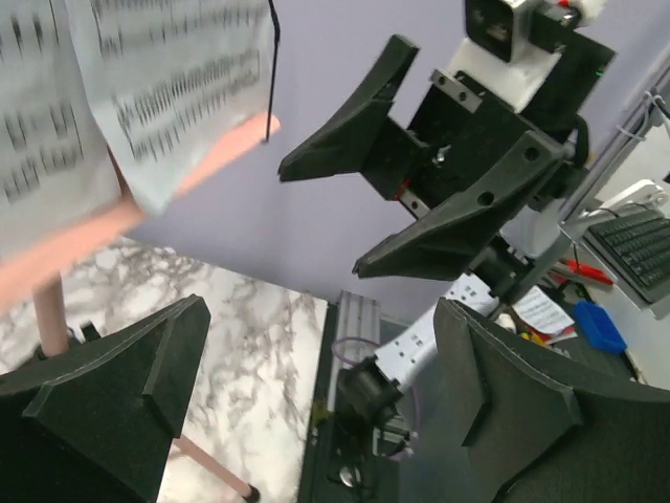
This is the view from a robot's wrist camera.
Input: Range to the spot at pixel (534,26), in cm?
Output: Maybe 22.3cm.
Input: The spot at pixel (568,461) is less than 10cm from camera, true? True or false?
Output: true
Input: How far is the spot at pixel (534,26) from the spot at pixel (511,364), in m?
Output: Approximately 0.214m.
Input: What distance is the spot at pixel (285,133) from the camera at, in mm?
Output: Its depth is about 700mm.
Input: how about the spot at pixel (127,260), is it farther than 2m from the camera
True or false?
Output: false
